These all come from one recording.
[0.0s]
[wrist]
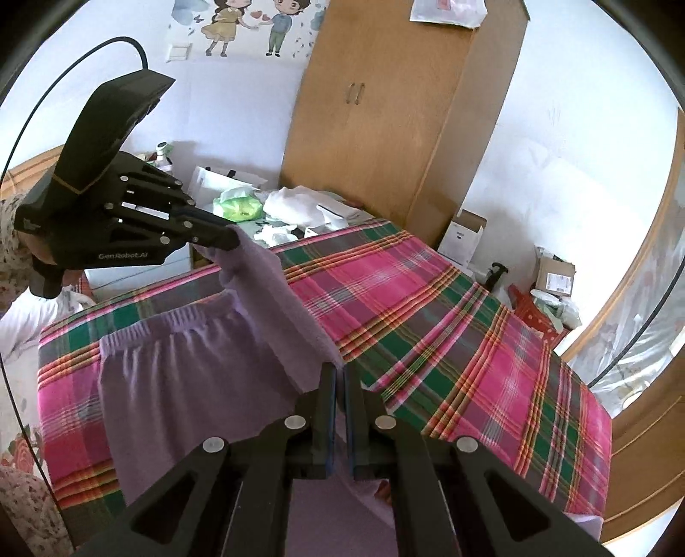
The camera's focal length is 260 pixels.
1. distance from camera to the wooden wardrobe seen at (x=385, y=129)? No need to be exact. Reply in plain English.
Estimated at 812 millimetres.
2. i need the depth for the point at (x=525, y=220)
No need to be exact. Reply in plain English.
1019 millimetres.
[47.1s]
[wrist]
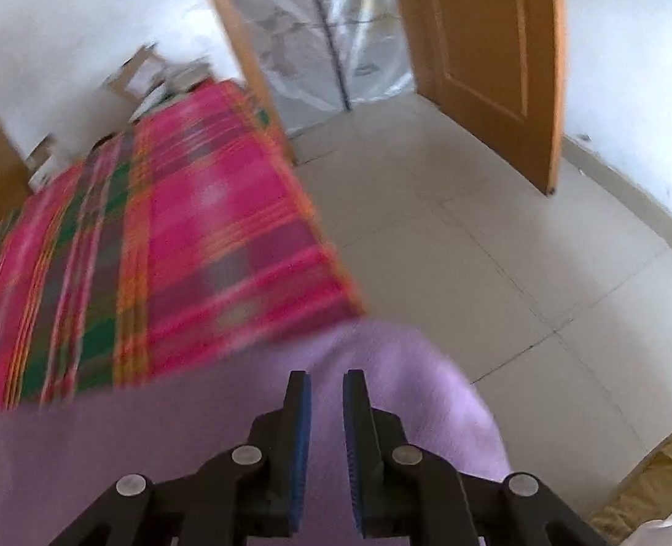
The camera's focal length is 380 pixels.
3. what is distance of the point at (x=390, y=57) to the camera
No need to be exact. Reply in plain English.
Somewhere near 1705 millimetres.
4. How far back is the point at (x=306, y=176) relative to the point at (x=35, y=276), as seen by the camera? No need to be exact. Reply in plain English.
Looks like 1233 millimetres.
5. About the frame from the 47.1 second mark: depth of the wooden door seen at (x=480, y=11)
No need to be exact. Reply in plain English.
About 973 millimetres.
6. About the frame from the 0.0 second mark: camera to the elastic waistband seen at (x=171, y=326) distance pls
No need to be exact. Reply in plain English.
Around 244 millimetres.
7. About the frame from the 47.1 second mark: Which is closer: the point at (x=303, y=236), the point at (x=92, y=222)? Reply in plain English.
The point at (x=303, y=236) sits closer.
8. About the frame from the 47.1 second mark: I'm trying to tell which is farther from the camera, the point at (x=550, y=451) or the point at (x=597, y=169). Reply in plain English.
The point at (x=597, y=169) sits farther back.
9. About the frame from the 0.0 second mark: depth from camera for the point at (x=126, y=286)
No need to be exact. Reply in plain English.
644 millimetres from the camera.
